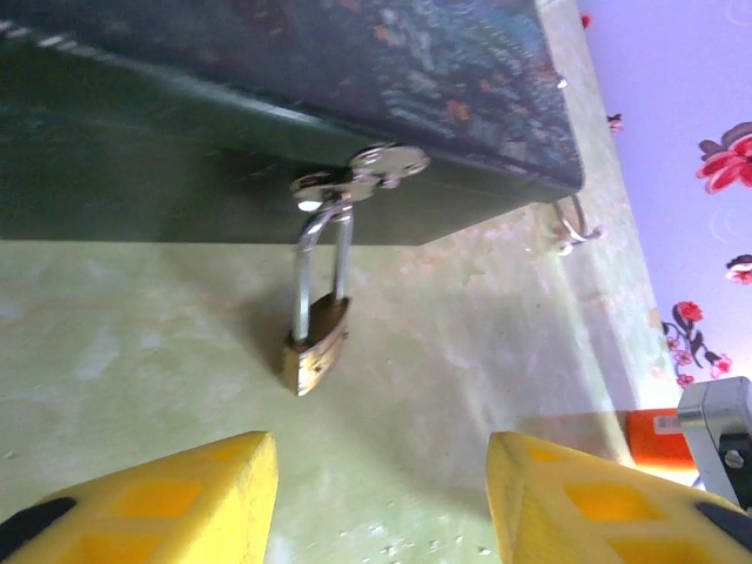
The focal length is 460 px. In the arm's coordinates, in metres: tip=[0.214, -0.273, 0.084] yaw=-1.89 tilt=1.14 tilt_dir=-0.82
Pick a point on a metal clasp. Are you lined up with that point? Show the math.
Metal clasp: pixel (358, 176)
Where the gripper would land if lowered straight down: (211, 440)
Error right in the picture ≈ -0.010 m, ignoring height (the point only appears right of the landing spot because of the viewpoint)
Error up in the picture ≈ 0.057 m
Picture right, in the arm's axes = (cos(yaw), sin(yaw)) = (cos(-1.89), sin(-1.89)) = (-0.314, -0.949)
Picture up, in the arm's axes = (-sin(yaw), cos(yaw)) = (0.949, -0.314)
Move = error right · picture right + error up · picture up = -0.010 · (-0.314, -0.949) + 0.057 · (0.949, -0.314) = (0.057, -0.008) m
Goal = tip + move = (0.214, -0.273) + (0.057, -0.008) = (0.271, -0.281) m
Length of the move = √(0.057² + (-0.008)²) = 0.058 m
Lined up (within 0.02 m)? 0.058 ≥ 0.02, so no
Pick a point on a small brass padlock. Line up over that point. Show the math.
Small brass padlock: pixel (315, 346)
Where the gripper would land if lowered straight down: (211, 440)
Error right in the picture ≈ 0.017 m
Error up in the picture ≈ 0.030 m
Picture right, in the arm's axes = (cos(yaw), sin(yaw)) = (cos(-1.89), sin(-1.89)) = (-0.314, -0.949)
Picture up, in the arm's axes = (-sin(yaw), cos(yaw)) = (0.949, -0.314)
Move = error right · picture right + error up · picture up = 0.017 · (-0.314, -0.949) + 0.030 · (0.949, -0.314) = (0.023, -0.026) m
Goal = tip + move = (0.214, -0.273) + (0.023, -0.026) = (0.237, -0.299) m
Length of the move = √(0.023² + (-0.026)²) = 0.035 m
Already lined up (within 0.02 m)? 0.035 ≥ 0.02, so no
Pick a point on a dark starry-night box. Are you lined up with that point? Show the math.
Dark starry-night box: pixel (295, 106)
Where the gripper would land if lowered straight down: (211, 440)
Error right in the picture ≈ -0.038 m, ignoring height (the point only appears right of the landing spot because of the viewpoint)
Error up in the picture ≈ 0.051 m
Picture right, in the arm's axes = (cos(yaw), sin(yaw)) = (cos(-1.89), sin(-1.89)) = (-0.314, -0.949)
Picture up, in the arm's axes = (-sin(yaw), cos(yaw)) = (0.949, -0.314)
Move = error right · picture right + error up · picture up = -0.038 · (-0.314, -0.949) + 0.051 · (0.949, -0.314) = (0.060, 0.020) m
Goal = tip + move = (0.214, -0.273) + (0.060, 0.020) = (0.274, -0.253) m
Length of the move = √(0.060² + 0.020²) = 0.063 m
Lined up (within 0.02 m)? 0.063 ≥ 0.02, so no
